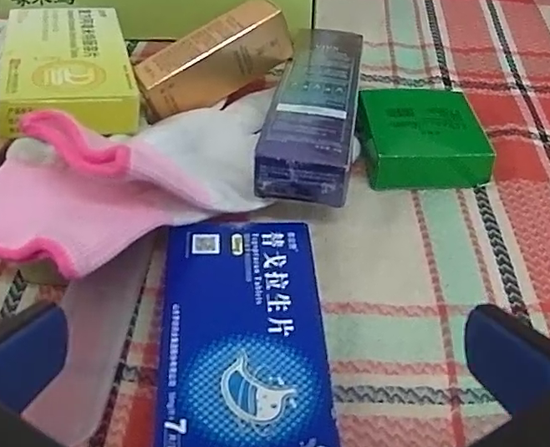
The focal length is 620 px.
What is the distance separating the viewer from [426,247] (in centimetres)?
27.0

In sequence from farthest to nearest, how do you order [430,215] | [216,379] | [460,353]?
[430,215] > [460,353] > [216,379]

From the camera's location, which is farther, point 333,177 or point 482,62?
point 482,62

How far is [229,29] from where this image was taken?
300mm

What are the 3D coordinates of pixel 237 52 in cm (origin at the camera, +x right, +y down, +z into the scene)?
(-1.8, -8.5, 30.1)

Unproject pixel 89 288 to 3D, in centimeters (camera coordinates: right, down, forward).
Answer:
(-7.4, 2.7, 24.2)

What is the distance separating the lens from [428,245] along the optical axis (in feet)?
0.891

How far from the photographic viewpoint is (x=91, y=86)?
271mm

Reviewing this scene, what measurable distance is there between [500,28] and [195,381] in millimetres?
351

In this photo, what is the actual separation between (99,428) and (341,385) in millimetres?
86

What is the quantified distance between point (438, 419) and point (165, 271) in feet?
0.370

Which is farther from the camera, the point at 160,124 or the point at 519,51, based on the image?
the point at 519,51

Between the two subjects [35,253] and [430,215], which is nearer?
[35,253]

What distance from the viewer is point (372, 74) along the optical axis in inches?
14.67

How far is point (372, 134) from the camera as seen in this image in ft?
0.981

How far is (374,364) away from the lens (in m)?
0.224

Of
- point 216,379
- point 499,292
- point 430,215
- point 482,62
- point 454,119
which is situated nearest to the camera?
point 216,379

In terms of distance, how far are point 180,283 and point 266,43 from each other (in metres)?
0.144

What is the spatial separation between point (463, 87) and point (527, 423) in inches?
12.80

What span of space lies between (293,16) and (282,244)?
0.633 feet

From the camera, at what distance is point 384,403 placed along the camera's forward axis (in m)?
0.212

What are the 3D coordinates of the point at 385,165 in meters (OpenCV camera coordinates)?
(0.052, -0.027, 0.289)

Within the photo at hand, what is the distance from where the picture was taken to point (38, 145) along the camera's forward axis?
0.856 feet
